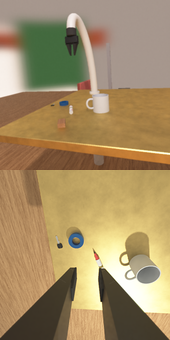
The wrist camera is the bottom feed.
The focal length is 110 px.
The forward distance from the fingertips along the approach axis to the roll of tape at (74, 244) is 305 millimeters.
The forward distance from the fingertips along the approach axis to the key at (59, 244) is 317 millimeters.
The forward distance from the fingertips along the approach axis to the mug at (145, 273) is 287 millimeters.
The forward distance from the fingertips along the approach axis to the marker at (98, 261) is 299 millimeters.
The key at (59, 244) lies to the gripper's left.
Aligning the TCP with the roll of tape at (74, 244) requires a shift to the left.
